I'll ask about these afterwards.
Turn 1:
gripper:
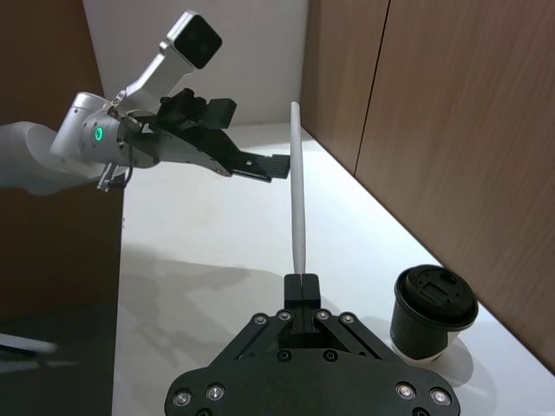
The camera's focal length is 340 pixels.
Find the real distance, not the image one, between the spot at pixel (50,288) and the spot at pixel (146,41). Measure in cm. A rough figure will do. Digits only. 95
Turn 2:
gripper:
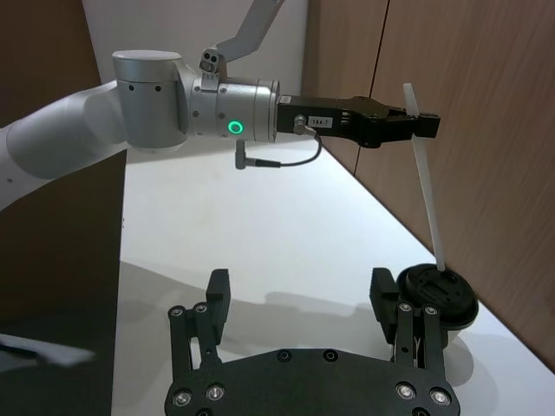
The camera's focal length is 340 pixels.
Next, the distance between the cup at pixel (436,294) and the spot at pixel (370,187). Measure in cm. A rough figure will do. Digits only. 40
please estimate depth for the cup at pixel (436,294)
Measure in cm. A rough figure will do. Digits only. 37
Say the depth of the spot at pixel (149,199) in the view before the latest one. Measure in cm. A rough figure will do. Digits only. 67
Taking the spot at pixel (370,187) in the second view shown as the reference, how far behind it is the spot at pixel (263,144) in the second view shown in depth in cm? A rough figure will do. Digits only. 17
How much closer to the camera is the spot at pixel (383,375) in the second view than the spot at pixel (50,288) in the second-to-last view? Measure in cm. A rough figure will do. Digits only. 110
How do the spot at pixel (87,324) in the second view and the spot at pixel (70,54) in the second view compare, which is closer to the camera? spot at pixel (70,54) in the second view
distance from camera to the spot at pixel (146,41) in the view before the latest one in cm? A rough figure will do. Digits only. 82
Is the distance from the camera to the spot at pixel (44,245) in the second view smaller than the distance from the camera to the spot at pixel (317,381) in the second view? no
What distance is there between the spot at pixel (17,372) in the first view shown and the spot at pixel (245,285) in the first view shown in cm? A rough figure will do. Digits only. 111
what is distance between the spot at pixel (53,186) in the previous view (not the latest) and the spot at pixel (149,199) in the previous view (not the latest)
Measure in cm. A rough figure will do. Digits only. 26
